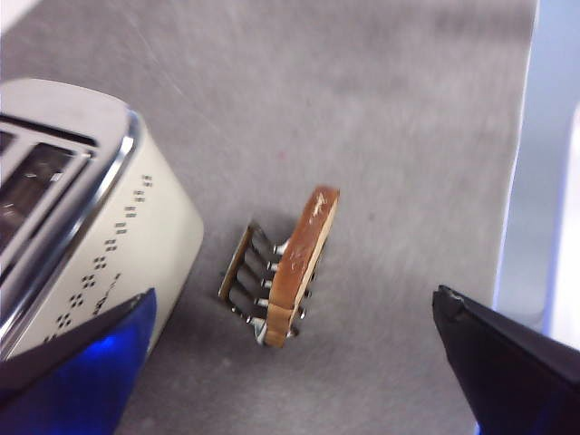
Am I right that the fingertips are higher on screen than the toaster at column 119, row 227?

no

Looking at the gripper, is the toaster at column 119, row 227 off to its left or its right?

left

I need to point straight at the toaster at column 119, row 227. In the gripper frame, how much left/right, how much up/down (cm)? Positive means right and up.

(-12.3, -3.5)

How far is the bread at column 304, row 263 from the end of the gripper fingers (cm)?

13.7

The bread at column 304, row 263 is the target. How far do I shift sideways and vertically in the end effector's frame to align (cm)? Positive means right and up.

(0.5, -5.0)

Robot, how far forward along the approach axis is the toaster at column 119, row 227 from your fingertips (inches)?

5.9

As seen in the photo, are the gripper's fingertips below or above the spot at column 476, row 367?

above

